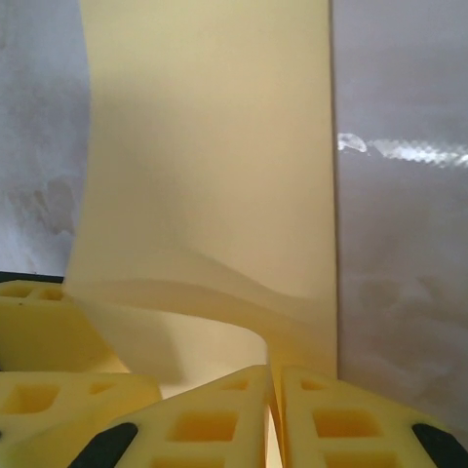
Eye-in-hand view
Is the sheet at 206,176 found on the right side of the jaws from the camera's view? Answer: no
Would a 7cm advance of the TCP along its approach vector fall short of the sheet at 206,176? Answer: no
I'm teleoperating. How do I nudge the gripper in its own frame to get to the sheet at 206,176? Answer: 2.0cm left, 4.1cm up, 3.6cm forward
